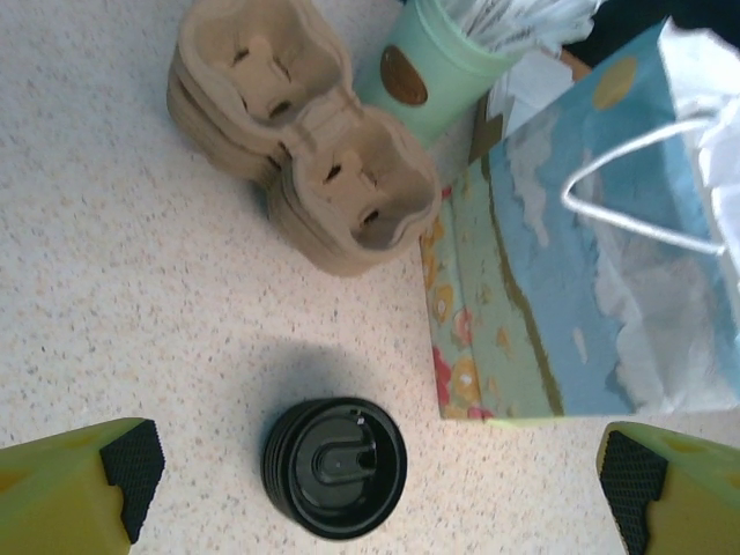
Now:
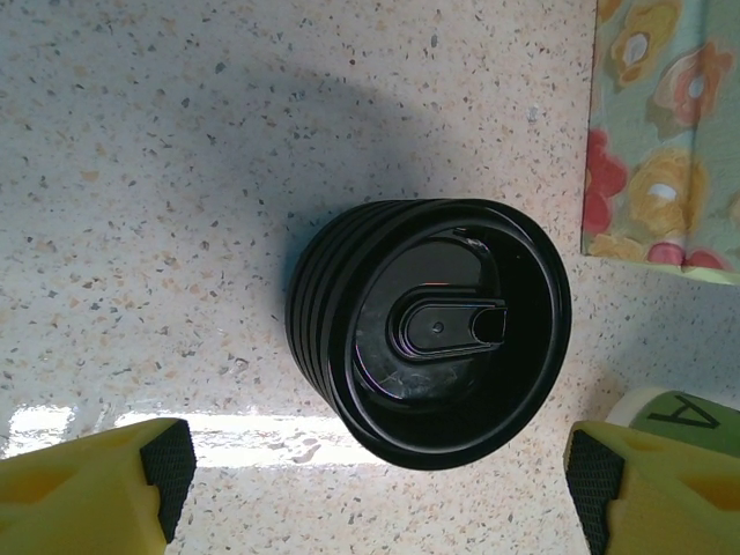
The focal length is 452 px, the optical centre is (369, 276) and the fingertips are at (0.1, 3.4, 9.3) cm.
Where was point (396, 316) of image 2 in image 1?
[316, 458]
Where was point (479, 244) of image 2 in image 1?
[357, 417]
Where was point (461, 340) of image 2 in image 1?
[352, 469]
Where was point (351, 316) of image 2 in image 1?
[290, 455]
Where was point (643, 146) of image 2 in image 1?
[453, 355]
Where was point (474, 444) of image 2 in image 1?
[361, 526]
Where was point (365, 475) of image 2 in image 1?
out of view
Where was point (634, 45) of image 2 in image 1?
[440, 305]
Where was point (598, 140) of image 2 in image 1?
[436, 352]
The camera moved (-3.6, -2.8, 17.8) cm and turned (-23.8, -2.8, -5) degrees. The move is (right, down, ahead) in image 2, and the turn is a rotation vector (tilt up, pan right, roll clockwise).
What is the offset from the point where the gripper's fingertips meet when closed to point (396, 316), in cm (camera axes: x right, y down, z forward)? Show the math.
Match in image 1: (316, 458)
Lens distortion: small
Corrected for the turn = (316, 458) rotated by (23.8, 2.8, 5) degrees = (335, 257)
Disparity in x = 335 - 396 = -61 px
Pixels from centre = 335 - 369 = -34 px
Depth = (focal length * move right - pixels from centre * move ahead) / disparity = (452 * (-3.6) - (-34) * 17.8) / (-61) = (-1627.2 - (-605.2)) / (-61) = -1022 / (-61) = 16.8 cm
Right of the camera = (x - centre x) * depth / focal length = (396 - 369) * 16.8 / 452 = 1.0 cm
Down from the camera = (y - centre y) * depth / focal length = (316 - 276) * 16.8 / 452 = 1.5 cm
From the fingertips = (right, down, depth) - fingertips = (1.0, 1.5, 16.8) - (0.1, 3.4, 9.3) = (0.9, -1.9, 7.5) cm
If I closed now, would that point be between the fingertips? no
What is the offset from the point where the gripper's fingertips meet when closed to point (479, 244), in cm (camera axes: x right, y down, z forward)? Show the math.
Match in image 1: (357, 417)
Lens distortion: small
Corrected for the turn = (357, 417) rotated by (23.8, 2.8, 5) degrees = (376, 224)
Disparity in x = 376 - 479 = -103 px
Pixels from centre = 376 - 369 = 7 px
Depth = (focal length * move right - pixels from centre * move ahead) / disparity = (452 * (-3.6) - 7 * 17.8) / (-103) = (-1627.2 - 124.6) / (-103) = -1751.8 / (-103) = 17.0 cm
Right of the camera = (x - centre x) * depth / focal length = (479 - 369) * 17.0 / 452 = 4.1 cm
Down from the camera = (y - centre y) * depth / focal length = (244 - 276) * 17.0 / 452 = -1.2 cm
From the fingertips = (right, down, depth) - fingertips = (4.1, -1.2, 17.0) - (0.1, 3.4, 9.3) = (4.0, -4.6, 7.7) cm
If I closed now, would that point be between the fingertips? no
